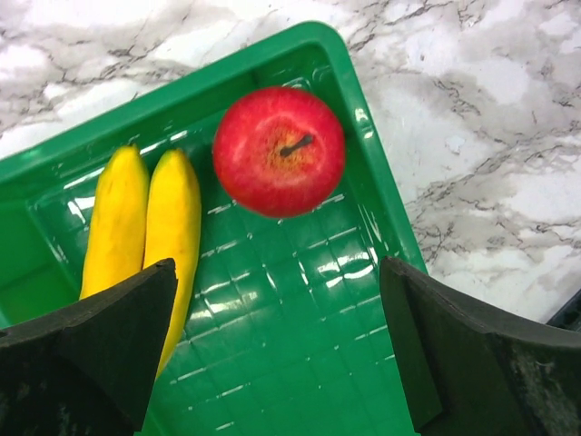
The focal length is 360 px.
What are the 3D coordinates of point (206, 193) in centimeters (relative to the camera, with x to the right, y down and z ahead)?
(-6.2, -2.0, 25.4)

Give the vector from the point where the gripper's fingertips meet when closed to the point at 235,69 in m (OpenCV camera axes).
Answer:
(-0.024, -0.098, 0.035)

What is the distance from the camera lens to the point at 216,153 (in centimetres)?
19.4

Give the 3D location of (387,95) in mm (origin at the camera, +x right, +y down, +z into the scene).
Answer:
(66, -88, 250)

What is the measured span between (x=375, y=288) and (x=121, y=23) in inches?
10.15

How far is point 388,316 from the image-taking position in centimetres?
13.9

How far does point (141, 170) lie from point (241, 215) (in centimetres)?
7.8

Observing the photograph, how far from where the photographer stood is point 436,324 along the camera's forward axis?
0.092 meters

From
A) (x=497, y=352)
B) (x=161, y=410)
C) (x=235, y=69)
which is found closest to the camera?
(x=497, y=352)

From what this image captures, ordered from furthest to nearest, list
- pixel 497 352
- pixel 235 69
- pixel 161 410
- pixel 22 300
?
pixel 161 410 > pixel 22 300 > pixel 235 69 > pixel 497 352

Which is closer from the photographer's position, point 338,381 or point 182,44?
point 182,44

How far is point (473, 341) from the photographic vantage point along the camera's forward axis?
0.240ft

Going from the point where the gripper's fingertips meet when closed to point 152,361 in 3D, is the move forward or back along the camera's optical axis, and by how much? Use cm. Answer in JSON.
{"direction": "back", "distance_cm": 2.8}

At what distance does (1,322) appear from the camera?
201 millimetres

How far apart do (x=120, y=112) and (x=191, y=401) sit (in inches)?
8.92

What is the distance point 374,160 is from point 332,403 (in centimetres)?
20.9

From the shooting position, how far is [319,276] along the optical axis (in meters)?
0.270

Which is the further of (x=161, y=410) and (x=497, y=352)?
(x=161, y=410)

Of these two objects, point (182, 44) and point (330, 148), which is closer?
point (330, 148)

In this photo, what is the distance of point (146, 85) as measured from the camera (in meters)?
0.240

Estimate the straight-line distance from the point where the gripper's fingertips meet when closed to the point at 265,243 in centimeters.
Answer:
11.5

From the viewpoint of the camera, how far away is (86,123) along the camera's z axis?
0.606 ft

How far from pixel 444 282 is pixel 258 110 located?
199 millimetres

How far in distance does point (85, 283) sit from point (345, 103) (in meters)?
0.198

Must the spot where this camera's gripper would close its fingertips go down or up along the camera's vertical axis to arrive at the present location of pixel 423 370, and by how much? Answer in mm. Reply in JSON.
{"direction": "down", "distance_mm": 24}

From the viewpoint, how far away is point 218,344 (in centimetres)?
27.7

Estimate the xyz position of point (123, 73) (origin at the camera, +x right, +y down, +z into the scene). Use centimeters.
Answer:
(-11.4, -10.0, 23.8)
